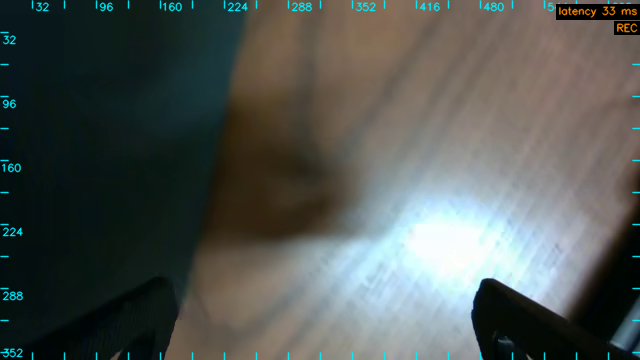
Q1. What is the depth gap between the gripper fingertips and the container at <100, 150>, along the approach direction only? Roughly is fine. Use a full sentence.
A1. The gripper's remaining advance to be level with the container at <100, 150> is 0.06 meters.

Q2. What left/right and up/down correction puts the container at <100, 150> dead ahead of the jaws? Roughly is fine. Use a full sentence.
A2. The end effector points straight at the container at <100, 150> after shifting 0.10 meters to the left and 0.02 meters up.

